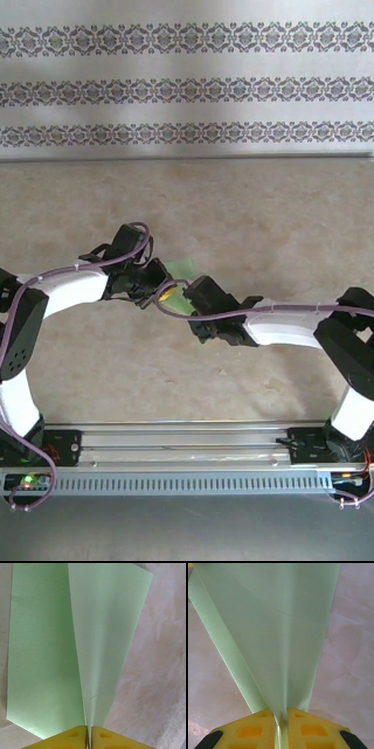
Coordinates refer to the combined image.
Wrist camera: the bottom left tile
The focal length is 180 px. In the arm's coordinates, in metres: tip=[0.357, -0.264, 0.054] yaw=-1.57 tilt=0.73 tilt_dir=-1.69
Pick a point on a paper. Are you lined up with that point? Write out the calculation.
Paper: pixel (46, 664)
Going straight down, the gripper lands at: (52, 700)
Error right in the picture: about -0.001 m
Error up in the picture: about 0.027 m
Picture right, in the arm's axes = (cos(yaw), sin(yaw)) = (cos(-1.57), sin(-1.57)) = (0.001, -1.000)
Picture up, in the arm's axes = (-sin(yaw), cos(yaw)) = (1.000, 0.001)
Move = error right * picture right + error up * picture up = -0.001 * (0.001, -1.000) + 0.027 * (1.000, 0.001) = (0.027, 0.001) m
Goal = tip + move = (0.357, -0.264) + (0.027, 0.001) = (0.384, -0.263) m
Distance to move = sqrt(0.027^2 + 0.001^2) = 0.027 m
Lined up (within 0.02 m)? 0.027 >= 0.02, so no
